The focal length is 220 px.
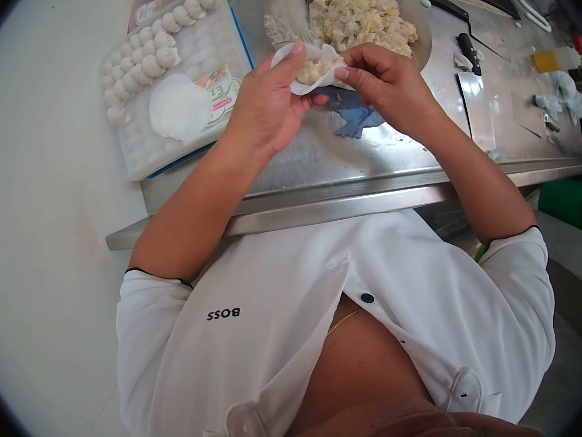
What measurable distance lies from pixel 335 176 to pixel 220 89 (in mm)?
260

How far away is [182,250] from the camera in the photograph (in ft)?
0.73

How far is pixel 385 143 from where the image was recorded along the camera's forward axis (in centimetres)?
38.7

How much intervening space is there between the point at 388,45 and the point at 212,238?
15.81 inches

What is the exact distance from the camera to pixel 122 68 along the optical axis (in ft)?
0.85

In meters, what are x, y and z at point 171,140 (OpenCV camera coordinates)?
(-0.207, -0.134, 0.330)

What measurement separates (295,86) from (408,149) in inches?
11.66

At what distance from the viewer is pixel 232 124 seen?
0.20 meters

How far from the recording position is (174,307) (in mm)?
192

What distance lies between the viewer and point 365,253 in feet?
0.66

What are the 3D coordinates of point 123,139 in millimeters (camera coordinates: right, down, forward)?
(-332, -153, 330)

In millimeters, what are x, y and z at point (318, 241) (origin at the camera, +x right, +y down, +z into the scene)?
(28, 24, 234)

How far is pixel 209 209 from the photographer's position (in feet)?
0.72

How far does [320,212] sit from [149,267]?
8.82 inches

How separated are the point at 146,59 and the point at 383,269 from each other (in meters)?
0.47

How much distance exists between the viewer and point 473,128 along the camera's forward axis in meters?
0.35

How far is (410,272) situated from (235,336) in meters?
0.16

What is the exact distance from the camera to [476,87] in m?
0.32

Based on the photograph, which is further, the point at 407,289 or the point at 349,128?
the point at 349,128
